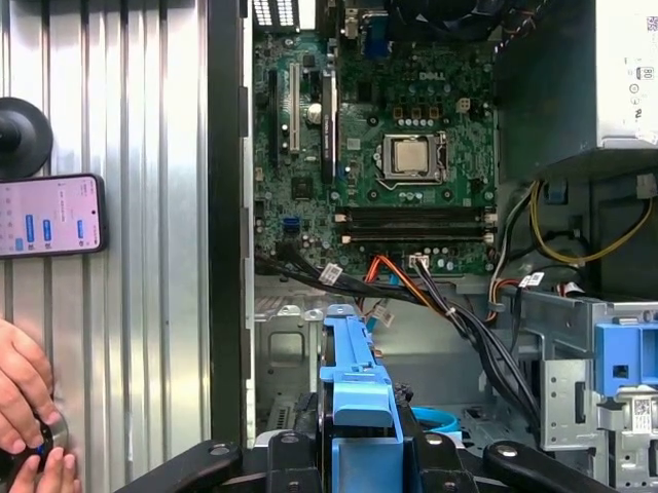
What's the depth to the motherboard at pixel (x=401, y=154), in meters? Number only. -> 0.405
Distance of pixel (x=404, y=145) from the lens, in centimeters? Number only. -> 40.5
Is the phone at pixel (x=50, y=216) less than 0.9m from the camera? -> Yes.
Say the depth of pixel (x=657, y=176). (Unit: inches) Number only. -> 13.1
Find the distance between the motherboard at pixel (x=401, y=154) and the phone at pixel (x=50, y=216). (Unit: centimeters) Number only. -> 35.5
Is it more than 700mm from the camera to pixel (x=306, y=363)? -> No.
